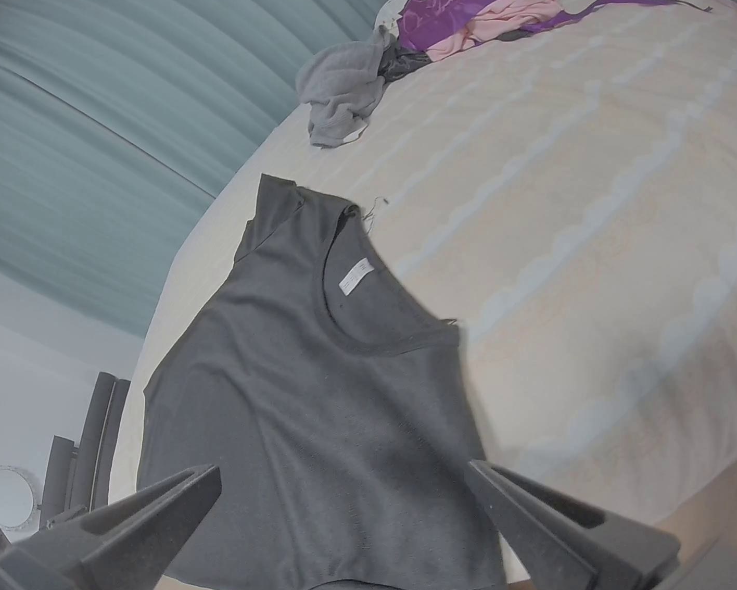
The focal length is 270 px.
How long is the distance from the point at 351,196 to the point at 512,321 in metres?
0.235

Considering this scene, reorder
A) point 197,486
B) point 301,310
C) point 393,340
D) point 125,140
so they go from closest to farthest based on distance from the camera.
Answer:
point 197,486 → point 393,340 → point 301,310 → point 125,140

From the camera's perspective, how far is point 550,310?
0.128m

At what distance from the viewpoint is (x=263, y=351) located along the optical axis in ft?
0.835

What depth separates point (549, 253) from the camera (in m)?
0.143

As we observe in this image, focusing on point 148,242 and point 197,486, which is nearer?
point 197,486

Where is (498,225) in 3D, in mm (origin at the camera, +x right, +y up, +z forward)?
(87, 47, 174)

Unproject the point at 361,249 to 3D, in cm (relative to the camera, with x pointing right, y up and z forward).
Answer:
(-0.6, 4.1, 24.3)

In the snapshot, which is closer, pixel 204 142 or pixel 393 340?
pixel 393 340

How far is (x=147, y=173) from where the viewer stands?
123.5 centimetres

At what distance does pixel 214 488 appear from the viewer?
0.234ft

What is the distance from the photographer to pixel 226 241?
585 millimetres

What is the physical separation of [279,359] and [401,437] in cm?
14.2

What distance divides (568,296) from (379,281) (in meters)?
0.127

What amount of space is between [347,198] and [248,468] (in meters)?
0.301

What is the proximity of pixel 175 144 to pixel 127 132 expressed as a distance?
300mm

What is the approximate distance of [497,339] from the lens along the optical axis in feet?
0.455

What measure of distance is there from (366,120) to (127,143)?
63.30 inches

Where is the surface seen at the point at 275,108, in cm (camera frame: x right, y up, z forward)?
(-47.6, 103.6, 128.6)

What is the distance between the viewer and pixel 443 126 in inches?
10.61

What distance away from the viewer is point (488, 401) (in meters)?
0.125

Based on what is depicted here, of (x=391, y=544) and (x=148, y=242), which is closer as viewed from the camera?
(x=391, y=544)

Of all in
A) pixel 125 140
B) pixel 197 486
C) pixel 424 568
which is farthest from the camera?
pixel 125 140
